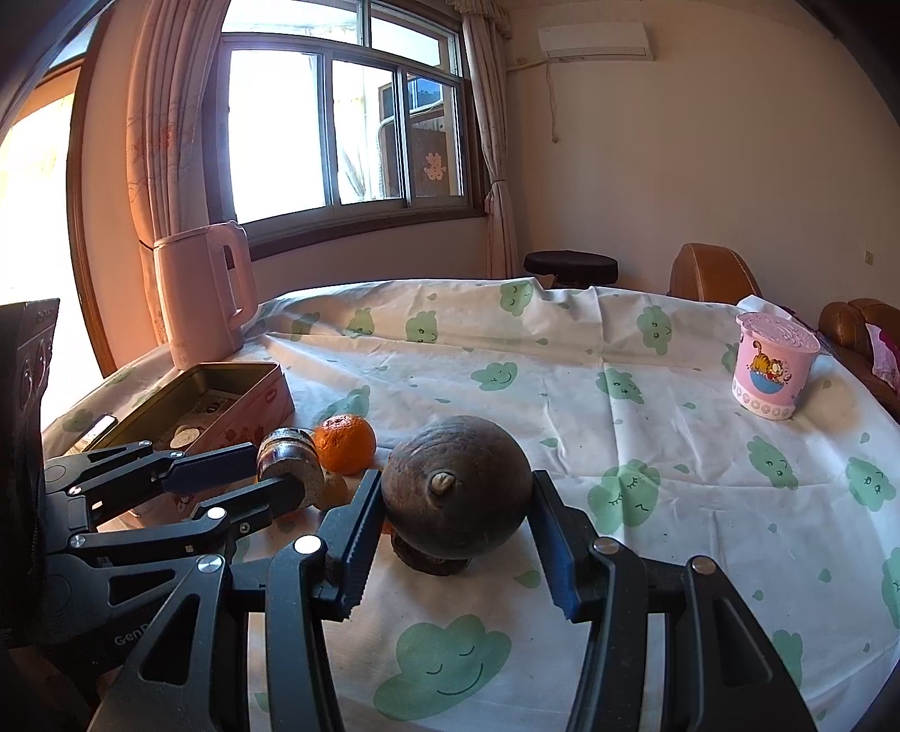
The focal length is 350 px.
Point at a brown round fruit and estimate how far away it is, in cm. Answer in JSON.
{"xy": [457, 483], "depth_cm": 9.0}
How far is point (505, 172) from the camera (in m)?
2.062
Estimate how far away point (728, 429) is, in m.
0.233
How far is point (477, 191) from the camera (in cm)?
209.9
